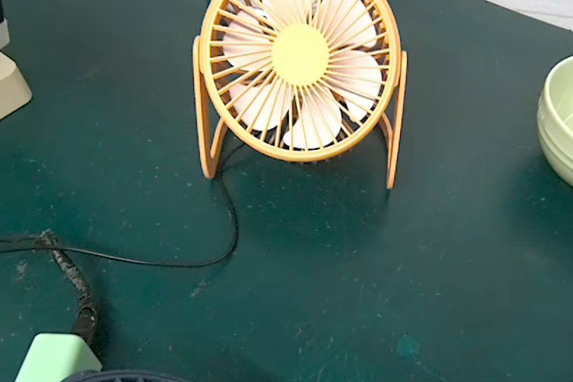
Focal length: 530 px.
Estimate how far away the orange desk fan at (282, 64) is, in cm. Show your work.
Physical span ≈ 13.9 cm
Edges: (193, 59), (405, 71)
Span in pixels = sqrt((405 - 193)^2 + (71 - 59)^2) = 212 px
Distance from the camera = focal length * physical span / span in pixels = 530 * 13.9 / 212 = 34.8 cm
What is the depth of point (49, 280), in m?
0.352
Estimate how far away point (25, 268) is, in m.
0.355
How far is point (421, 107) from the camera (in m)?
0.477
